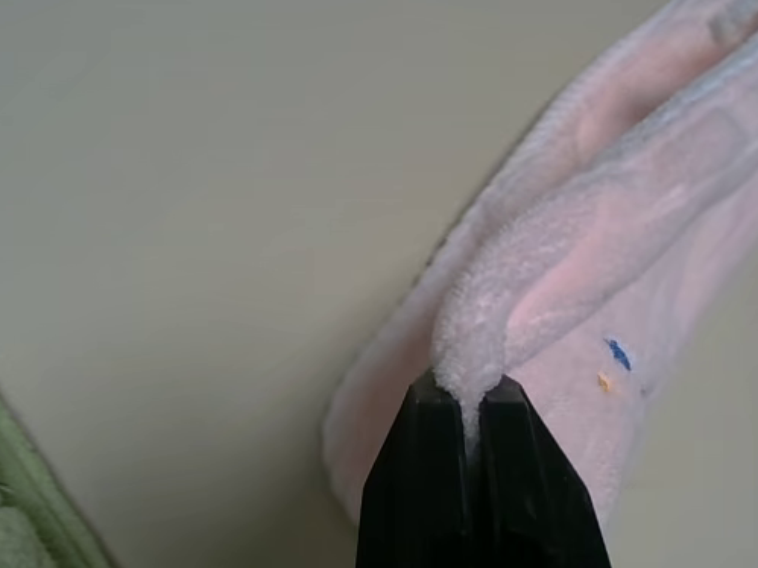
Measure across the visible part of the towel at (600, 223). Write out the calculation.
Physical size ≈ 10.2 cm
Edges: (504, 162), (713, 295)
Apparent size = sqrt((713 - 504)^2 + (295 - 162)^2) = 248 px
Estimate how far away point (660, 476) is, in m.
0.217
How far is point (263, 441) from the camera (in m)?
0.203
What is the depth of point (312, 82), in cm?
27.6
